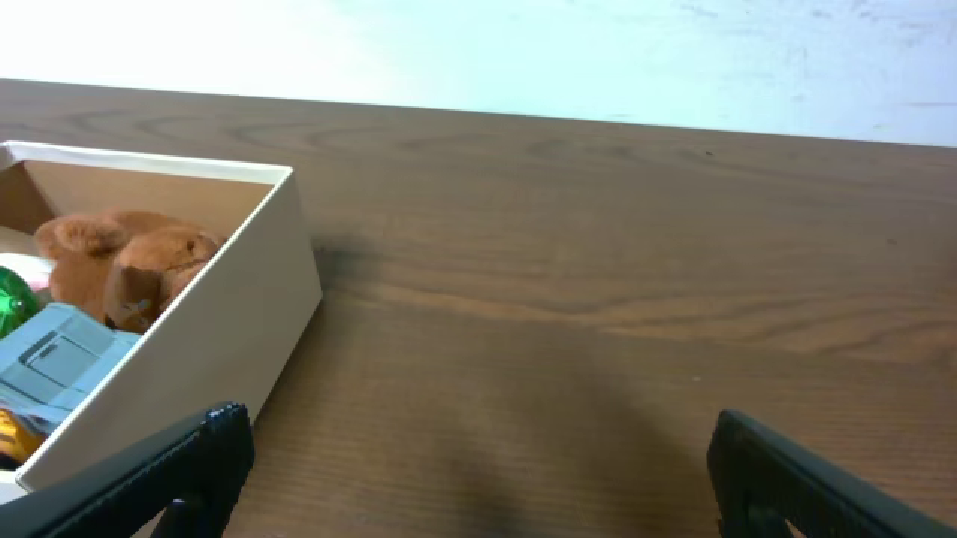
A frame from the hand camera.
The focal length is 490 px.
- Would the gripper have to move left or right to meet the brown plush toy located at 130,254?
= left
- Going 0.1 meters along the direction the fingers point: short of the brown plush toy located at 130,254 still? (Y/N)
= Y
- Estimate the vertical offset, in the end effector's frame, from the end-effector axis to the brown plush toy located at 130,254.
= 0.024 meters down
